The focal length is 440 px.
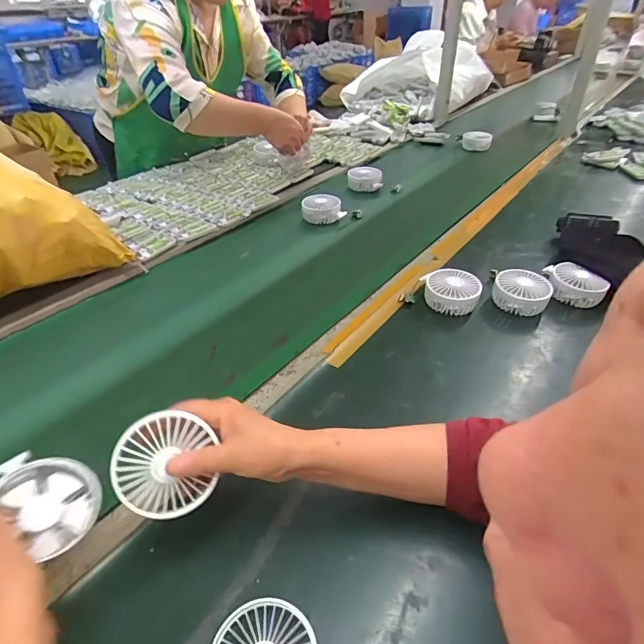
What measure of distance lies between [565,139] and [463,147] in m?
0.354

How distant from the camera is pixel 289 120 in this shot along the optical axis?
38.51 inches

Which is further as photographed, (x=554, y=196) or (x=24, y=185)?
(x=554, y=196)

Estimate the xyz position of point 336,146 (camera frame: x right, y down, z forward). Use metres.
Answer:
(0.043, -0.525, 1.321)

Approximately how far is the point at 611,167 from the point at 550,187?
253mm

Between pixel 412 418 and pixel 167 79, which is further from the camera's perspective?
pixel 167 79

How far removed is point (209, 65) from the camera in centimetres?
107.8

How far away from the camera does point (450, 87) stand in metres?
1.571

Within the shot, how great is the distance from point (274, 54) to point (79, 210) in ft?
2.271

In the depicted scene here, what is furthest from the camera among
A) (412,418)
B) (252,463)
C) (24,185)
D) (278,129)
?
(278,129)

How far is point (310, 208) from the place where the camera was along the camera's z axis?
964mm

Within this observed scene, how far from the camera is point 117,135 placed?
1156 millimetres

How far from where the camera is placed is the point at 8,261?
0.679 m

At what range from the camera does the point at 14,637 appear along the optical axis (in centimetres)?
30.0

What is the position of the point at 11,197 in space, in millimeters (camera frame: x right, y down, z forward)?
(-485, -194, 692)

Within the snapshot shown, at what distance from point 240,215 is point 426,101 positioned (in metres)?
1.080

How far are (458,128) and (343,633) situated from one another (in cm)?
157.2

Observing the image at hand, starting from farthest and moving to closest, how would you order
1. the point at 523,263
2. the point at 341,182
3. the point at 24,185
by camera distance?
the point at 341,182 > the point at 523,263 > the point at 24,185

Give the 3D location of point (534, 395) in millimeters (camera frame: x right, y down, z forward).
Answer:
(290, 100, 605)

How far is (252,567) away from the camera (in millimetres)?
421

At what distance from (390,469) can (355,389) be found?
19.1 cm

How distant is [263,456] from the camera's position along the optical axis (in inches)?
15.02

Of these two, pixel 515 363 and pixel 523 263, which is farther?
pixel 523 263
